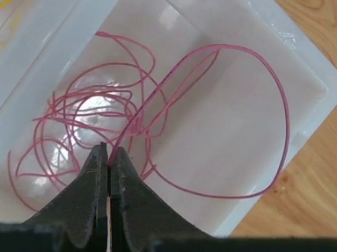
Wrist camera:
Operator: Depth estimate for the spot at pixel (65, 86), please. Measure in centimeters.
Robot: roughly 20.7 centimeters
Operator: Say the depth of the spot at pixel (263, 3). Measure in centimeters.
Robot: roughly 15.2 centimeters
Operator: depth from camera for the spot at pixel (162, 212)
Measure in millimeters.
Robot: roughly 87 millimeters
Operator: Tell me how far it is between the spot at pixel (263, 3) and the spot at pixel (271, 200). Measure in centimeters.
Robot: roughly 18.6 centimeters
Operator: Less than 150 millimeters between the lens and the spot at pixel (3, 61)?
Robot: yes
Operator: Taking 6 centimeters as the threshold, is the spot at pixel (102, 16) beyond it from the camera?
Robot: yes
